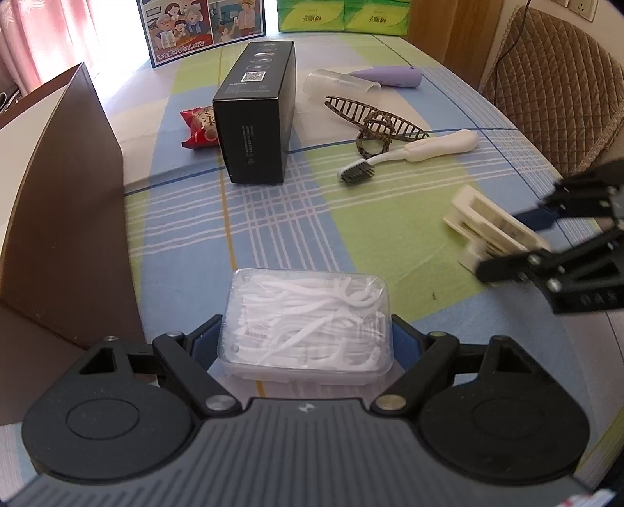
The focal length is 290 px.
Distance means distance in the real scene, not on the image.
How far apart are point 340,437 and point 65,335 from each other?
0.10 m

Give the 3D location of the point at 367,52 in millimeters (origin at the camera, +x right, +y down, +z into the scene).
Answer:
(101, -324, 397)

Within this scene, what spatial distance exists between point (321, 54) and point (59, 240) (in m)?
0.44

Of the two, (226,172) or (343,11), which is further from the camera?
(343,11)

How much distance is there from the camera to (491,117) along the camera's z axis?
1.007 ft

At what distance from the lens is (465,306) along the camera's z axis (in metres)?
0.17

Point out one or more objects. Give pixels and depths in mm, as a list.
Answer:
- floss-pick box (307, 323): 133 mm

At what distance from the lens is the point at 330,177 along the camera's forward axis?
0.23 m

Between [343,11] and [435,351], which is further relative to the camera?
[343,11]

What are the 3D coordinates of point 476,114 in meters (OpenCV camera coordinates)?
(0.223, -0.175, 0.306)

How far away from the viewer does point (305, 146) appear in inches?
10.01

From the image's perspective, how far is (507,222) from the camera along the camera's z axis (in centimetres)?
17.3

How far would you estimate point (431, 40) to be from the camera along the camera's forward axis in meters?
0.60

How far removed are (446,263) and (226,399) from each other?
174mm

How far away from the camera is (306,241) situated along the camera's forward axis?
7.80 inches

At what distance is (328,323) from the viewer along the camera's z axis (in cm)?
13.3

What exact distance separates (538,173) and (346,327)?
0.30 metres

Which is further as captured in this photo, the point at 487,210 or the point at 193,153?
the point at 193,153
